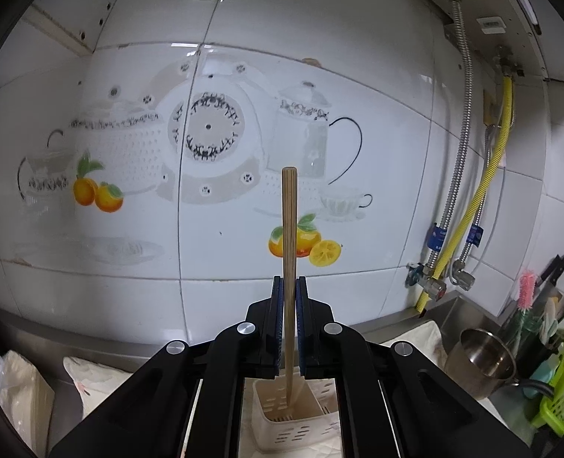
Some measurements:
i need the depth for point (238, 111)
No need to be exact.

From the viewpoint of this photo, point (238, 111) is 196 millimetres away.

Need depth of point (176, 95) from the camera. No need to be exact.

Judging by eye, point (176, 95) is 170 millimetres from the camera.

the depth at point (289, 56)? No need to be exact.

Seen from the camera, point (289, 56) lies at a depth of 188 millimetres.

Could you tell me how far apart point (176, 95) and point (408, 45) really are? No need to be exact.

The 3D distance between point (176, 95) and point (408, 45) comes to 325 millimetres.

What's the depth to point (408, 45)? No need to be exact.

Point (408, 45) lies at roughly 216 millimetres from the camera.

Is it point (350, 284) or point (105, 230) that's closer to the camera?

In the comparison between point (350, 284) and point (105, 230), the closer to the camera is point (105, 230).

